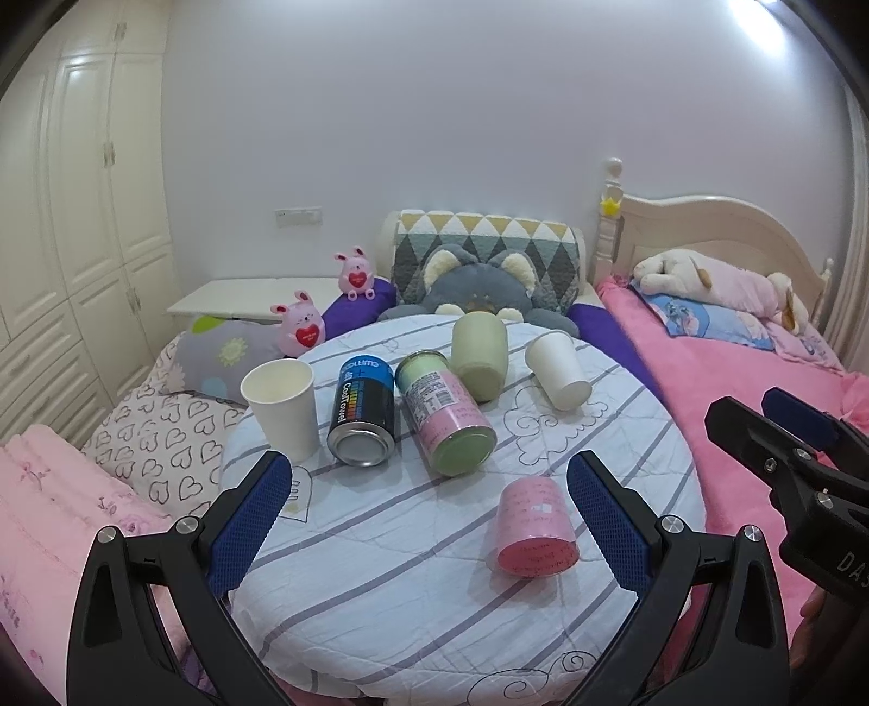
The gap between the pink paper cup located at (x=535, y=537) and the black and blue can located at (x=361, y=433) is 11 centimetres.
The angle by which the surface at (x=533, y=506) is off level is 20 degrees.
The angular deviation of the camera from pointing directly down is 58 degrees.
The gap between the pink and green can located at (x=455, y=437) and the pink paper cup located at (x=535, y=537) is 5 centimetres.
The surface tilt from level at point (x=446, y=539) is 0 degrees.
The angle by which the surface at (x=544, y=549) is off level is 81 degrees.
